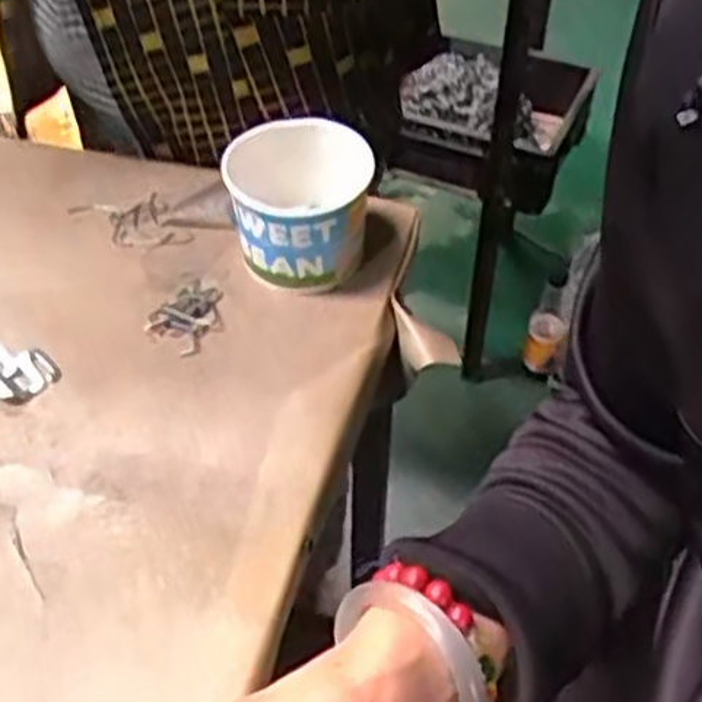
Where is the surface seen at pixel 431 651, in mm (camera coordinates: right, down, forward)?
(26, 98, 311)

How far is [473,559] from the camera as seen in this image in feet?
1.107

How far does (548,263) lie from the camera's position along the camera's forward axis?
157.3 centimetres

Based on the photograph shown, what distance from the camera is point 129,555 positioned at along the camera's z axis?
47.4cm

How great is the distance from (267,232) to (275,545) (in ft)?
0.630

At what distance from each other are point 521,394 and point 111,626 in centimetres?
121.4

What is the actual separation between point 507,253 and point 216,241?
929mm

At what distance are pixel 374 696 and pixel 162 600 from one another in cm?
19.9

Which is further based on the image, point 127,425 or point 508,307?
point 508,307

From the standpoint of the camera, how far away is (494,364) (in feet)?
5.053

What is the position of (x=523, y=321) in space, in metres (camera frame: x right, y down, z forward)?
(0.285, -0.048, 1.573)

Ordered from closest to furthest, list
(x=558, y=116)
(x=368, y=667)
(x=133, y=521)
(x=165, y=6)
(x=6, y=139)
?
1. (x=368, y=667)
2. (x=133, y=521)
3. (x=165, y=6)
4. (x=6, y=139)
5. (x=558, y=116)

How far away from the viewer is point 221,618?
46.0 cm

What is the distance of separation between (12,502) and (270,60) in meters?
0.347

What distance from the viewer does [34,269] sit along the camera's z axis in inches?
24.04

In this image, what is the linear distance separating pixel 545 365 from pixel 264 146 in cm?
105.2

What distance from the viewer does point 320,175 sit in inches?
23.08

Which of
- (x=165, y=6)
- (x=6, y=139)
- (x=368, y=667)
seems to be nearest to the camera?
(x=368, y=667)

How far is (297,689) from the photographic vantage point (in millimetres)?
292

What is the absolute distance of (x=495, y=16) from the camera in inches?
44.07

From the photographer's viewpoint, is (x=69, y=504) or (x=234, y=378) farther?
(x=234, y=378)

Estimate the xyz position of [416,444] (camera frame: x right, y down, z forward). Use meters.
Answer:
(0.102, 0.145, 1.479)
